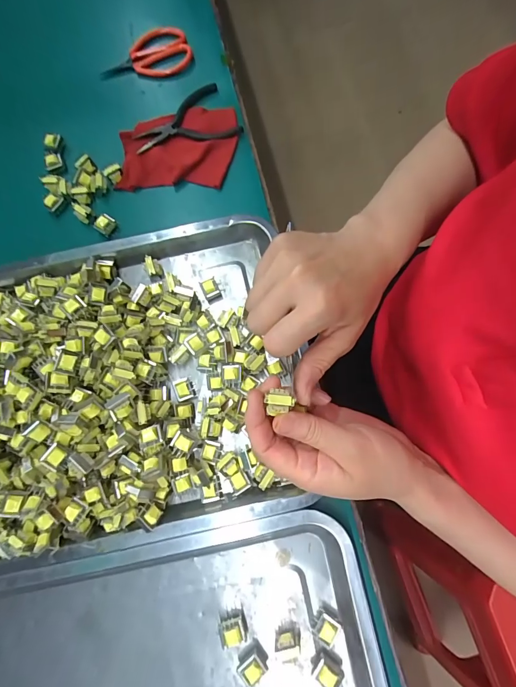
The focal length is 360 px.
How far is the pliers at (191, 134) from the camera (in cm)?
42.0
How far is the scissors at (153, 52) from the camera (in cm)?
44.9
